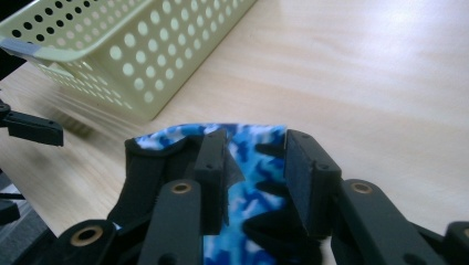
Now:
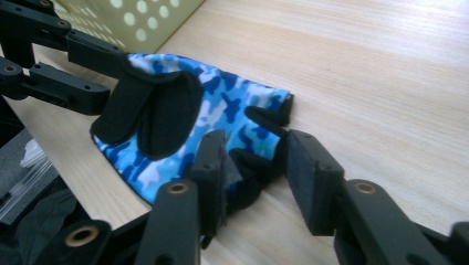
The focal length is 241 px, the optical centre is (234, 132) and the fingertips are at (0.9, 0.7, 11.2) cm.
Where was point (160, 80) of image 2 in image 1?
[170, 150]
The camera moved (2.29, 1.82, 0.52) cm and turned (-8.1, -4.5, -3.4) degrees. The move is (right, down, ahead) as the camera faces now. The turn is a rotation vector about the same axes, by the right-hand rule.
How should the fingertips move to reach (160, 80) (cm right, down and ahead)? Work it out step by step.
Same point in image 1: (170, 150)
Lens distortion: small
With the camera's turn undone = (170, 150) rotated by (8.1, 4.5, 3.4) degrees = (190, 113)
Parallax in y = 113 - 80 = 33 px
Pixels from centre = 113 - 132 = -19 px
Depth = (focal length * move down - pixels from centre * move ahead) / parallax = (241 * 1.82 - (-19) * 0.52) / 33 = (438.62 - (-9.88)) / 33 = 448.5 / 33 = 13.6 cm
Right of the camera = (x - centre x) * depth / focal length = (160 - 234) * 13.6 / 241 = -4.2 cm
Down from the camera = (y - centre y) * depth / focal length = (80 - 132) * 13.6 / 241 = -2.9 cm
Offset = (right, down, depth) - fingertips = (-4.2, -2.9, 13.6) - (0.9, 0.7, 11.2) = (-5.1, -3.6, 2.4) cm
Between the fingers? no
